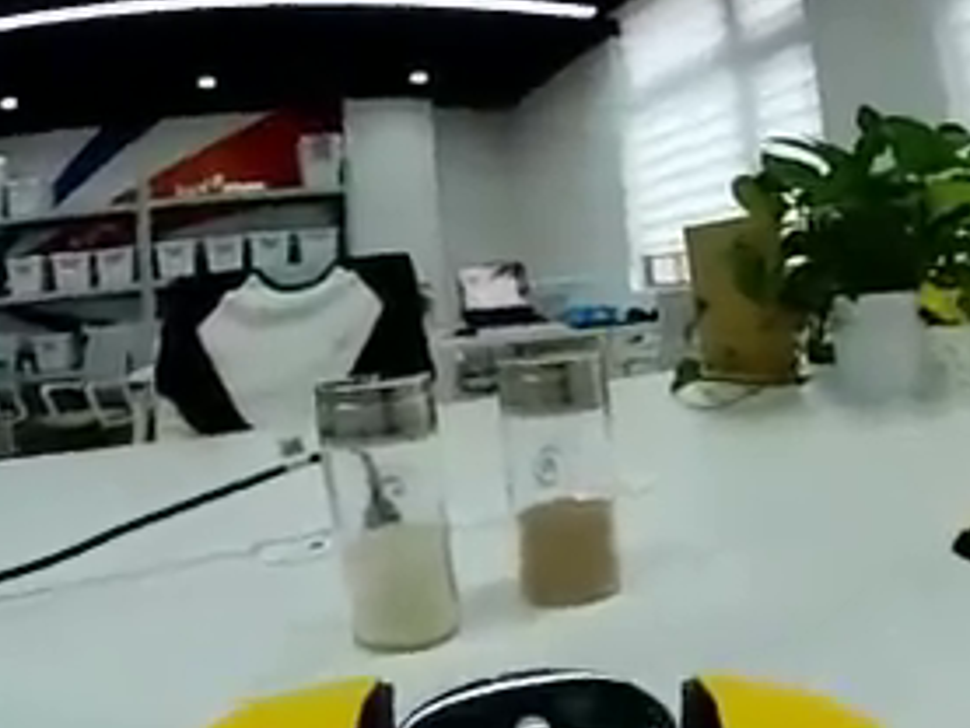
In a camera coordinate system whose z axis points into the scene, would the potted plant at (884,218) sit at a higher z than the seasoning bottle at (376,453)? yes
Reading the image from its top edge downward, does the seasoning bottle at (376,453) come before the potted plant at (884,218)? no
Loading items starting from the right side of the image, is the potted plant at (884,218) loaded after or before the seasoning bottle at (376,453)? before
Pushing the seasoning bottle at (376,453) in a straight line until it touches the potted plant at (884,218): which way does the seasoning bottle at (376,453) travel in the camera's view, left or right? right
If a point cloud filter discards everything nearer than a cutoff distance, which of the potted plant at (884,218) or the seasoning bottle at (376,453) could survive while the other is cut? the potted plant
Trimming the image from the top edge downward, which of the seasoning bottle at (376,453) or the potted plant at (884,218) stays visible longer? the seasoning bottle
